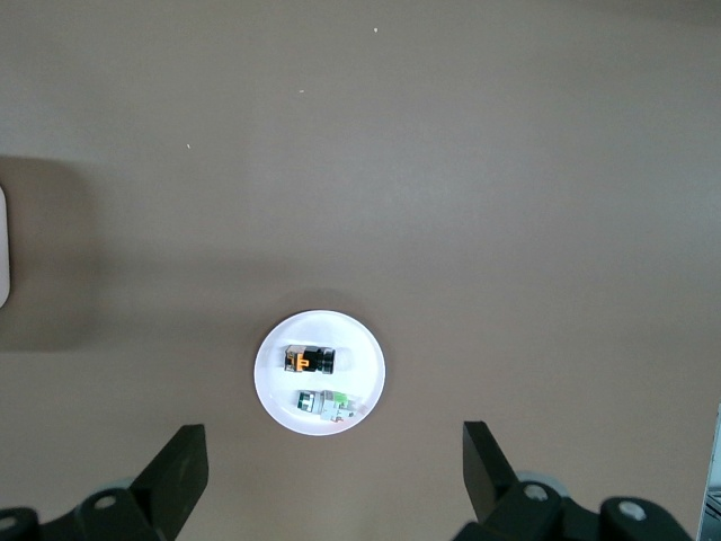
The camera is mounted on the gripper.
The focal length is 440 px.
The real-world distance between the plate seen at (x=275, y=398) and pixel (x=541, y=284) is approximately forty-two centimetres.
Relative to the camera, the plate seen at (x=275, y=398) sits at a depth of sixty-two centimetres.
Measured in 3D, the distance from pixel (x=156, y=508) to the switch seen at (x=310, y=361) is forty-eight centimetres.
The scene depth at the switch seen at (x=310, y=361) is fifty-nine centimetres.
Out of pixel (x=156, y=508) and pixel (x=541, y=284), the one further from the camera is pixel (x=541, y=284).
Pixel (x=661, y=431) lies at roughly seventy centimetres from the camera.
The straight-line distance between pixel (x=313, y=434) and pixel (x=399, y=141) is forty-three centimetres.
